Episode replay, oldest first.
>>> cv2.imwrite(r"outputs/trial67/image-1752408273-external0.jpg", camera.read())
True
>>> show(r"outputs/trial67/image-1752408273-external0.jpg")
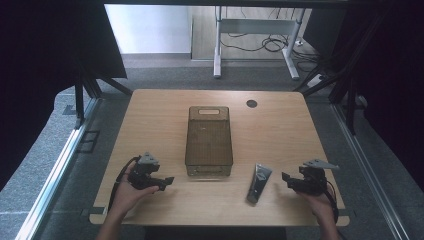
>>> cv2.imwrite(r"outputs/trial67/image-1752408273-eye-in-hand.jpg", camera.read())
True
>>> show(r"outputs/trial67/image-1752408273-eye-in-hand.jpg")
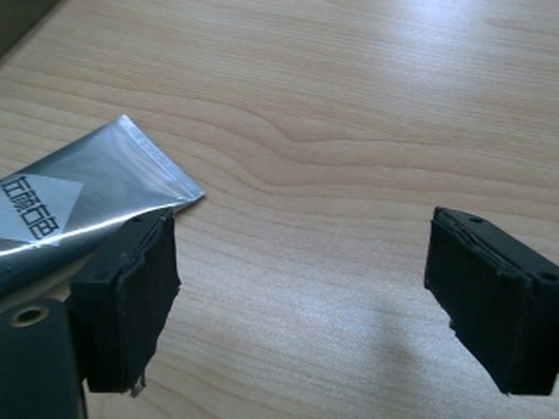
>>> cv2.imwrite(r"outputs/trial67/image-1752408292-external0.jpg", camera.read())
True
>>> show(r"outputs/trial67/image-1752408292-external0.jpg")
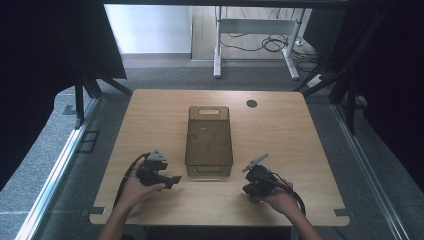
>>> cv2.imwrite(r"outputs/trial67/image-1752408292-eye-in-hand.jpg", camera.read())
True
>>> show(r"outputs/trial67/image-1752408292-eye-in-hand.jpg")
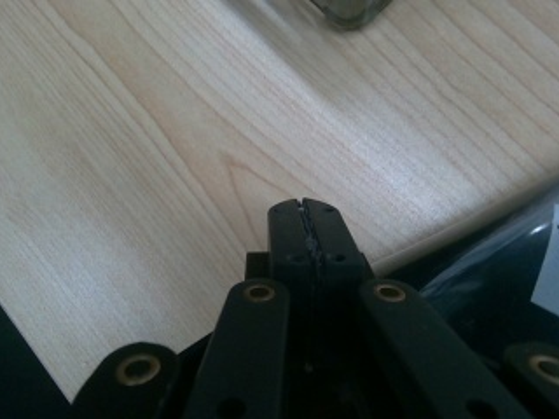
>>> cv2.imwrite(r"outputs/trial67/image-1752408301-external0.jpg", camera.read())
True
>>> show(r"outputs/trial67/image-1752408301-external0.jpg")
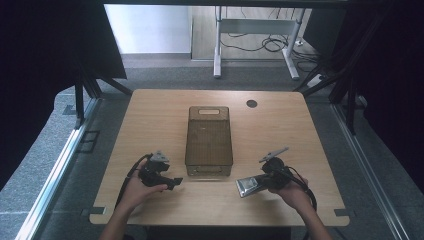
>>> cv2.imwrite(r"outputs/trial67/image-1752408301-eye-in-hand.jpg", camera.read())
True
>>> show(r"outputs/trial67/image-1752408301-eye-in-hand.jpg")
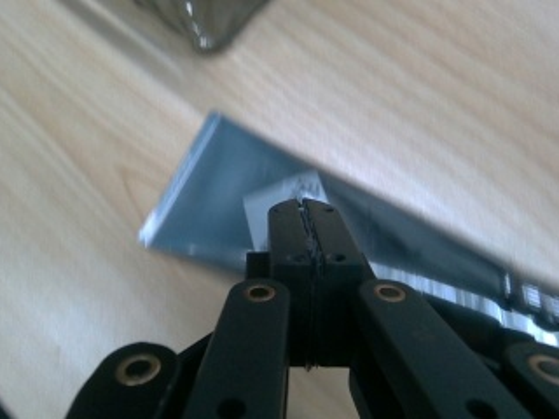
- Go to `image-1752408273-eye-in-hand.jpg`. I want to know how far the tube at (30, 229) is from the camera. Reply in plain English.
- Looks like 130 mm.
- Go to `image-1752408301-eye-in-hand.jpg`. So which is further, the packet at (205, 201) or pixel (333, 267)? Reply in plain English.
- Looks like the packet at (205, 201).
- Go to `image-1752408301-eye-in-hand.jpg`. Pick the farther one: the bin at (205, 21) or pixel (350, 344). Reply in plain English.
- Farther: the bin at (205, 21)
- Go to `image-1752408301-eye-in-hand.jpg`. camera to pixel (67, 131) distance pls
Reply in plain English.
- 166 mm, roughly.
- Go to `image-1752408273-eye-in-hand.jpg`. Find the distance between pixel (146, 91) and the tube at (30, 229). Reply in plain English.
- About 93 mm.
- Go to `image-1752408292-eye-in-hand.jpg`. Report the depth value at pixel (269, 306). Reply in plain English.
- Looks like 67 mm.
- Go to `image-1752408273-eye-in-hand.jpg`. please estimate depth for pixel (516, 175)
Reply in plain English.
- Depth: 154 mm.
